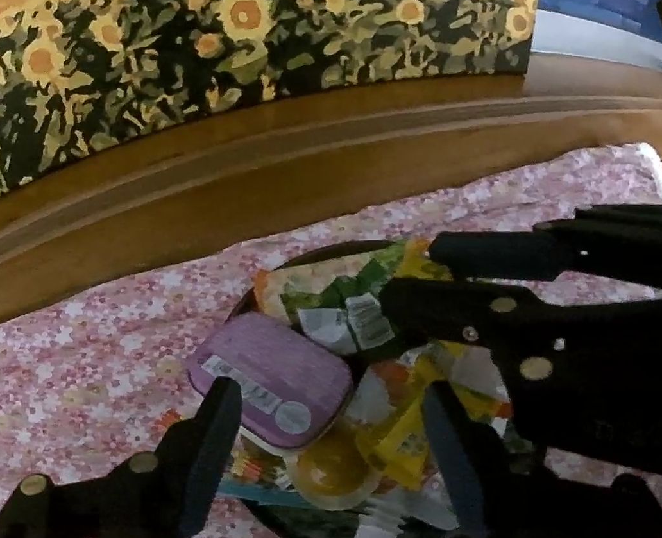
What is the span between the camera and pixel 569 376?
0.219 feet

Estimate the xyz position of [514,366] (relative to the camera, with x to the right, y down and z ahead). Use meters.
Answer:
(0.042, 0.022, 0.080)

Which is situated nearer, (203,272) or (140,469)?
(140,469)

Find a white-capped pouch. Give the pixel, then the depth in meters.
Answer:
(378, 534), 0.130 meters

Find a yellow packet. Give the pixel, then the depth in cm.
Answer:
(404,438), 13.2 cm

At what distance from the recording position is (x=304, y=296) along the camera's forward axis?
0.157 meters

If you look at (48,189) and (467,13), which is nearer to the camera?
(48,189)

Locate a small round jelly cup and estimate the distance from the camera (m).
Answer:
[333, 470], 0.139 m

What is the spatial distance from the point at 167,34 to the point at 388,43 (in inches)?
5.18

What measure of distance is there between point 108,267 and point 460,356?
0.189 metres

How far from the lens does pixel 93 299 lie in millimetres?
196

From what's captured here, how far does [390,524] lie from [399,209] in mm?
181

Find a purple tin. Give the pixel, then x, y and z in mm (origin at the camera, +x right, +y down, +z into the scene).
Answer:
[276, 380], at (-20, 41, 138)

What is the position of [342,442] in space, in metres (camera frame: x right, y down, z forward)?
(0.004, 0.067, 0.142)

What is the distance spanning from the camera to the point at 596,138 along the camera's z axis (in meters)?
0.290

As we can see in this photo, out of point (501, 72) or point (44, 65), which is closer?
point (44, 65)

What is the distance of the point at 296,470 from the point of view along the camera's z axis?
13.9 cm

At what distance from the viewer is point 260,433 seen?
127 mm

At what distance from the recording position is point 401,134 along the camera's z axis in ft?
0.713

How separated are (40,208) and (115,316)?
0.250 ft

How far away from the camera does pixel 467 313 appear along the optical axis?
0.108 metres
